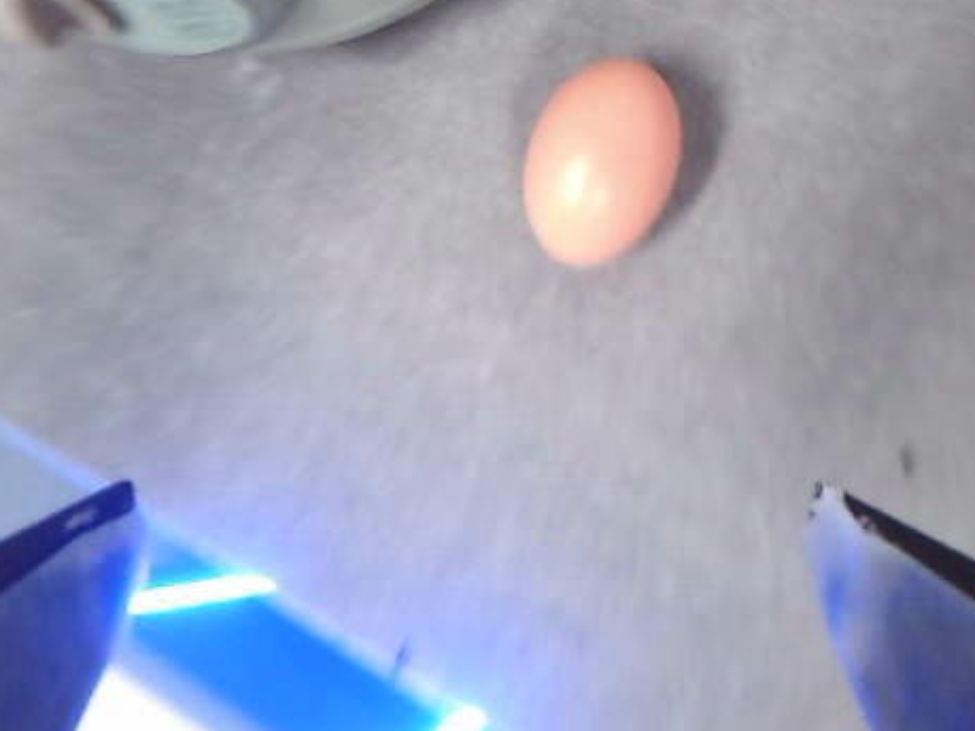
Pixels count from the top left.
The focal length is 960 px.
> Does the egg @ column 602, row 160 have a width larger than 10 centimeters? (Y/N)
N
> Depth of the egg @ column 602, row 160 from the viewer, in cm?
26 centimeters
